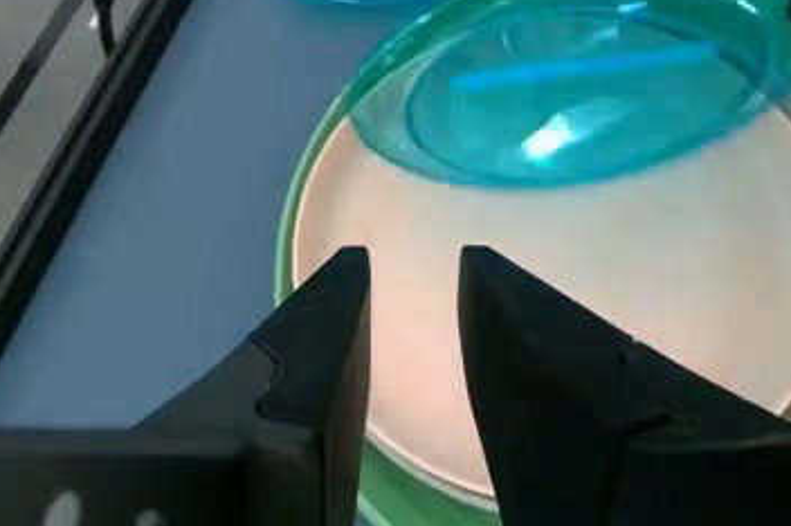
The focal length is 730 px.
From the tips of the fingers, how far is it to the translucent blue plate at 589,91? About 0.206 m.
